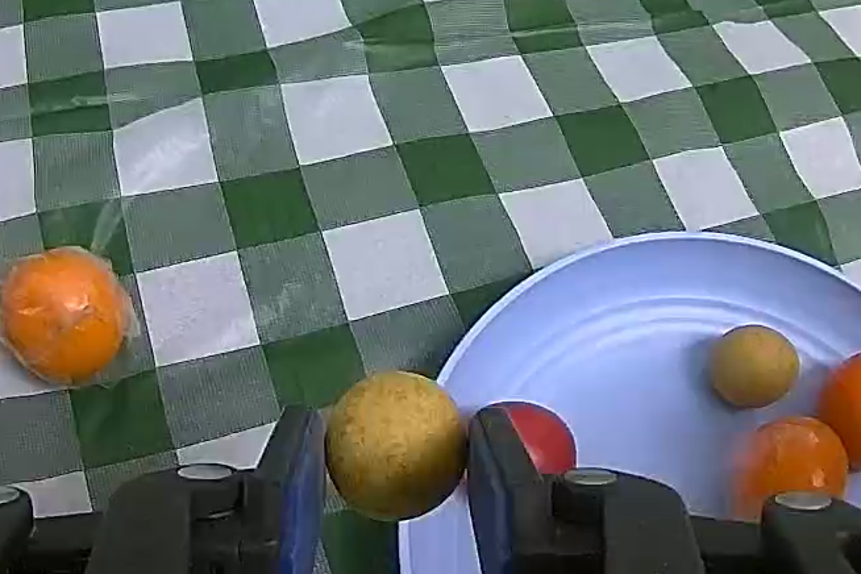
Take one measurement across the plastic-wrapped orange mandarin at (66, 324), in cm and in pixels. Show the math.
Physical span ≈ 4.0 cm
Endpoints: (42, 252), (86, 384)
Span in pixels = √((86 − 42)² + (384 − 252)²) = 139 px
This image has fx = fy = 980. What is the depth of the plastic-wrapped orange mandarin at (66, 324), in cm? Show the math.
Distance from the camera = focal length × physical span ÷ span in pixels = 980 × 4.0 ÷ 139 = 28.2 cm
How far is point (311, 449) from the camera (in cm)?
13.0
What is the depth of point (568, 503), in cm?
10.2
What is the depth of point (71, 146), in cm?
31.8
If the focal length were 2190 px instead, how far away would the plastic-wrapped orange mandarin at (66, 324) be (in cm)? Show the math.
Distance from the camera = focal length × physical span ÷ span in pixels = 2190 × 4.0 ÷ 139 = 63.0 cm
